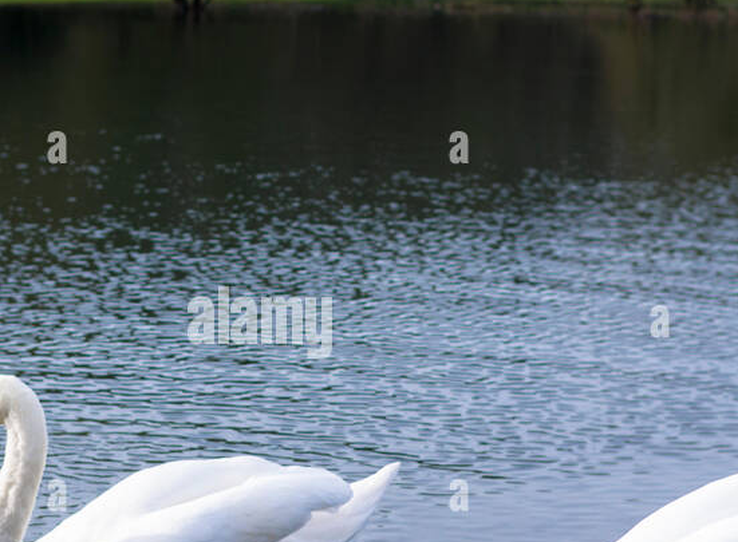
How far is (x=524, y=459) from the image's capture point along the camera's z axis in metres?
13.4

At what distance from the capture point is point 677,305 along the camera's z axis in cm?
1971

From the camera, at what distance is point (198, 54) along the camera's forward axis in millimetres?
56667

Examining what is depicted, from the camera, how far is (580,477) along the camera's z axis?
42.5 ft

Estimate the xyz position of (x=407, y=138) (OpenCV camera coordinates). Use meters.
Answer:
(0.77, -2.66, 35.31)

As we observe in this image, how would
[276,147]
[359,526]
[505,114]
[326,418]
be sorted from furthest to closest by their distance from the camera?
[505,114] → [276,147] → [326,418] → [359,526]

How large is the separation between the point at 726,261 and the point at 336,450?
35.0 feet

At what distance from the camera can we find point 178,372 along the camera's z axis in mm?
15708

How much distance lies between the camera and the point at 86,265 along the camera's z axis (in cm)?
2122

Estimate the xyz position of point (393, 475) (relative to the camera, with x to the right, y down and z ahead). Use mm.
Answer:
(160, 1353, 11429)

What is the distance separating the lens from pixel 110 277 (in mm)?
20482

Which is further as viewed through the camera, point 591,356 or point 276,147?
point 276,147

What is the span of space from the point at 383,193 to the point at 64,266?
8.05m

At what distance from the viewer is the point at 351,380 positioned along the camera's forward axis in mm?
15779

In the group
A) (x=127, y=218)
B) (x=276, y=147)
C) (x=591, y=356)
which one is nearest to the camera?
(x=591, y=356)

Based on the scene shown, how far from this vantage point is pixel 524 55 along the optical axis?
58728 mm

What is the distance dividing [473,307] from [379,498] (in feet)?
26.3

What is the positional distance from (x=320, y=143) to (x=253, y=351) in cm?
1757

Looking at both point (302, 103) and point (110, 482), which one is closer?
point (110, 482)

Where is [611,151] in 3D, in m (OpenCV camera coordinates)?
(4.61, -2.26, 33.74)

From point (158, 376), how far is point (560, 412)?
360cm

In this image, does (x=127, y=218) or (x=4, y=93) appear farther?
(x=4, y=93)

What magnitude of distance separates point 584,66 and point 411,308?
1423 inches
